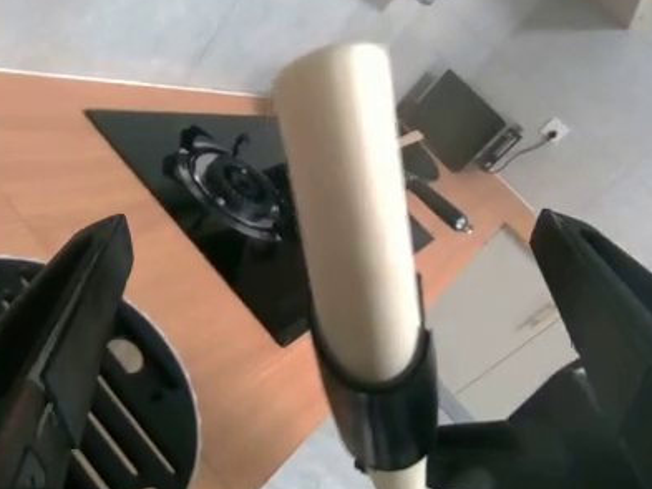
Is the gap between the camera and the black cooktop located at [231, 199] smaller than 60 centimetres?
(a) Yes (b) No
b

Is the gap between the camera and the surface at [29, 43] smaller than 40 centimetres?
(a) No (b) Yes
a

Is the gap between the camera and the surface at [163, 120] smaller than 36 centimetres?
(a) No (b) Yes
a

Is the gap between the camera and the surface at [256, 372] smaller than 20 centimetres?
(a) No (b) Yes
a

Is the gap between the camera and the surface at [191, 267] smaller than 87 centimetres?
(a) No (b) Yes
b

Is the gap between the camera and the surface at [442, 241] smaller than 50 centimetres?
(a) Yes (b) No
b

